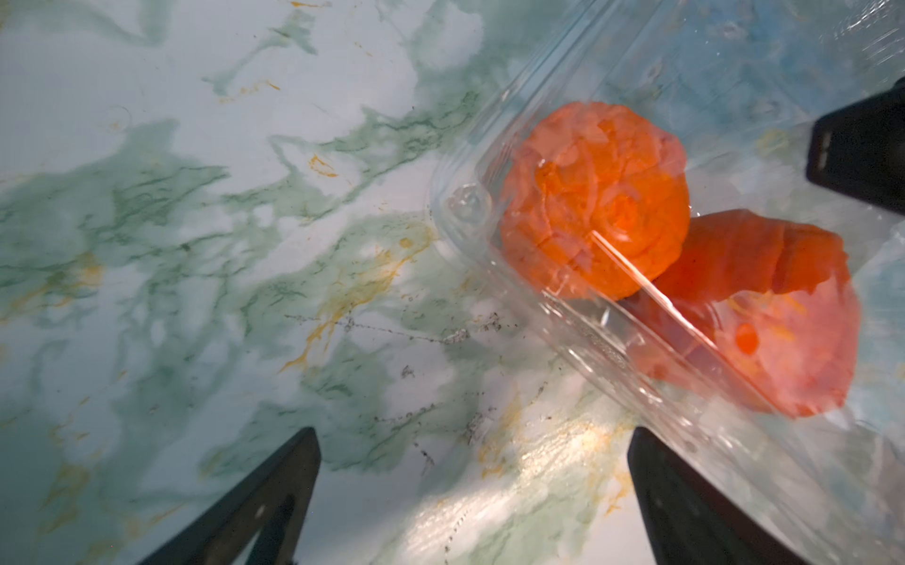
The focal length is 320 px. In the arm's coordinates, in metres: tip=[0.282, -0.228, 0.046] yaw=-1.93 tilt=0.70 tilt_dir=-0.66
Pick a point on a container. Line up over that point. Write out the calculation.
Container: at (471, 200)
Going straight down, the gripper lands at: (445, 413)
Offset right in the picture ≈ 0.011 m
Offset up in the picture ≈ 0.087 m
Picture right, in the arm's axes = (cos(yaw), sin(yaw)) = (cos(-1.93), sin(-1.93)) = (-0.352, -0.936)
Picture up, in the arm's axes = (-sin(yaw), cos(yaw)) = (0.936, -0.352)
Move = offset right × picture right + offset up × picture up = 0.011 × (-0.352, -0.936) + 0.087 × (0.936, -0.352) = (0.078, -0.041) m
Goal = tip + move = (0.282, -0.228) + (0.078, -0.041) = (0.360, -0.269) m
Distance to move = √(0.078² + (-0.041)²) = 0.088 m
Lined up to begin with (within 0.02 m)? 0.088 ≥ 0.02, so no
